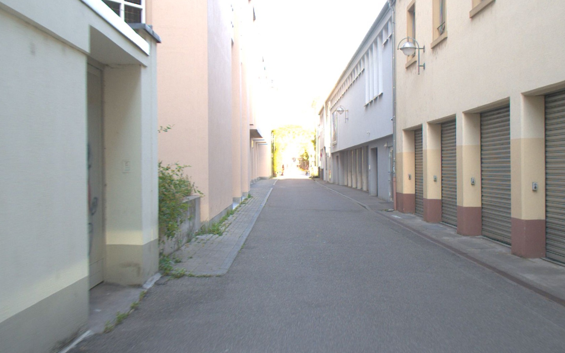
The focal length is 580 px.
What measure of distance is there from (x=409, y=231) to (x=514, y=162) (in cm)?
422

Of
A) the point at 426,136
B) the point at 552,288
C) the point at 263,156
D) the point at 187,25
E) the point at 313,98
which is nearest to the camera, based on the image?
the point at 552,288

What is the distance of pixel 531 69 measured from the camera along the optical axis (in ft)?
33.4

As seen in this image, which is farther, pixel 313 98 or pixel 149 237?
pixel 313 98

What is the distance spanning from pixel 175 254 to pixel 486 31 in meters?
7.93

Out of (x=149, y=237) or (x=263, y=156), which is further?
(x=263, y=156)

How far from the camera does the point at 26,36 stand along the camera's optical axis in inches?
157

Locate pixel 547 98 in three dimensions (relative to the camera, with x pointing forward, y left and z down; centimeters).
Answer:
(1049, -479, -135)

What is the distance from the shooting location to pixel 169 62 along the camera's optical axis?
42.4 ft

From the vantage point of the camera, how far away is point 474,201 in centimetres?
1393

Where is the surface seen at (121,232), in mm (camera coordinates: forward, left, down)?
(7294, 2012, 667)

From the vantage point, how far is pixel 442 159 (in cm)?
1731

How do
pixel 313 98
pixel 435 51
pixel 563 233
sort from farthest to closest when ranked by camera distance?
pixel 313 98 > pixel 435 51 > pixel 563 233

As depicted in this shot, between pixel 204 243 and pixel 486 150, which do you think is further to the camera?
pixel 486 150

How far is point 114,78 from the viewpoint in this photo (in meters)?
7.27

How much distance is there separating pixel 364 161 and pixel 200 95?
23.6 m

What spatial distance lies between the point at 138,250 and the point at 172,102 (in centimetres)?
632

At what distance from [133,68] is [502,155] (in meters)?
8.67

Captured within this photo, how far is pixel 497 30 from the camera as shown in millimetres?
11725

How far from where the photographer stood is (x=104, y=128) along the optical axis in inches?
284

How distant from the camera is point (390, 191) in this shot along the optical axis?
2479 cm

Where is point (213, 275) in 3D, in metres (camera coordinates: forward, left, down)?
(8.18, 0.98, 1.32)

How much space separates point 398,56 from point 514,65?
10731 millimetres
